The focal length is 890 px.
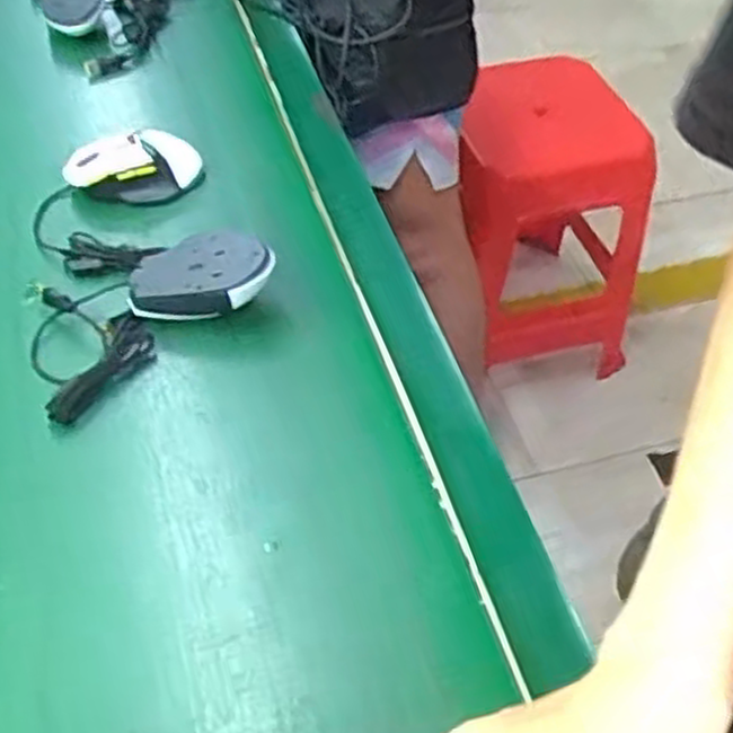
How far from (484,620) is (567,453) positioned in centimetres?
96.6

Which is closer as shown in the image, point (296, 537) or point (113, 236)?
point (296, 537)

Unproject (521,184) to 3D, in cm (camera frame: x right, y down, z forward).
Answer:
(22.4, -26.3, 128.0)

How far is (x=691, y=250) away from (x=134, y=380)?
4.844 feet

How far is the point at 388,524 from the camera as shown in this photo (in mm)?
617

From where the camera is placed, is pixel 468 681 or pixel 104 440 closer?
pixel 468 681

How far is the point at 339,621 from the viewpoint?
56.8cm

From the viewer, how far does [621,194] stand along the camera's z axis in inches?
54.15

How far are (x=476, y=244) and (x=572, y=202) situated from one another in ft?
0.58

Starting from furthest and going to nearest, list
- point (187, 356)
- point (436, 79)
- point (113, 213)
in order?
point (436, 79), point (113, 213), point (187, 356)

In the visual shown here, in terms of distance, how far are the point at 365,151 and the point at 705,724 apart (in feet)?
2.72

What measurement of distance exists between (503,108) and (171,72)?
566 millimetres

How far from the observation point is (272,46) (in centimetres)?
94.8

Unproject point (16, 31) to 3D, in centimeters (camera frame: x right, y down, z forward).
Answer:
(-38.9, -37.3, 97.5)

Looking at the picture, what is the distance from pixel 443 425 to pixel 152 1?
2.088 ft

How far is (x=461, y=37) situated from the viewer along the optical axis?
3.258 feet

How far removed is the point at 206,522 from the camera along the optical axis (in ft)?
1.97

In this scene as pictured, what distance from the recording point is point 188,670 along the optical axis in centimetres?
53.9

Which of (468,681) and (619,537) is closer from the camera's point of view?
(468,681)

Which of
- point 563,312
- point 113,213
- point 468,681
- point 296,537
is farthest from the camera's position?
point 563,312

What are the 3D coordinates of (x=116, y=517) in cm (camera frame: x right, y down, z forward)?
(-16.9, 10.2, 59.8)

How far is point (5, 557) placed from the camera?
0.57m

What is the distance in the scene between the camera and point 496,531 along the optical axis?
618 mm
